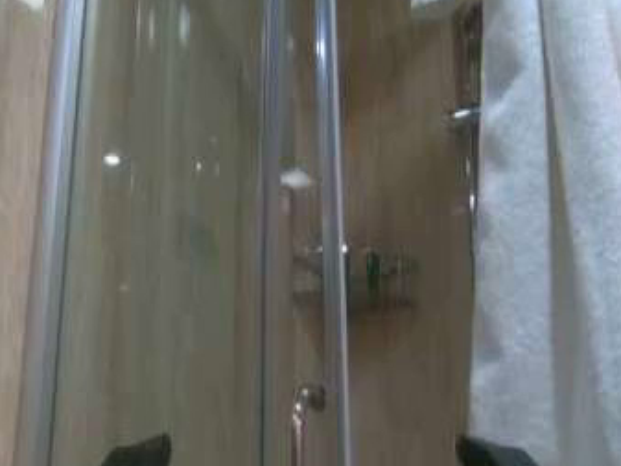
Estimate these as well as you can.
The spot at pixel 408,85 closer than 70 centimetres to the lens? True or false?

False.

Tell me the distance from the viewpoint to the spot at pixel 314,244. Answer in cm. Answer in a sentence.

From the viewpoint of this photo, the spot at pixel 314,244 is 64.6 centimetres away.

From the spot at pixel 94,166, how far is the spot at pixel 610,205? Answer in cm. Answer in a sentence.

Measured in 3D, the distance from the spot at pixel 94,166 to the spot at pixel 610,205 is 67.8 centimetres.

Let me know whether the spot at pixel 321,0 is farther from the camera than 41 centimetres. True or false?

True.

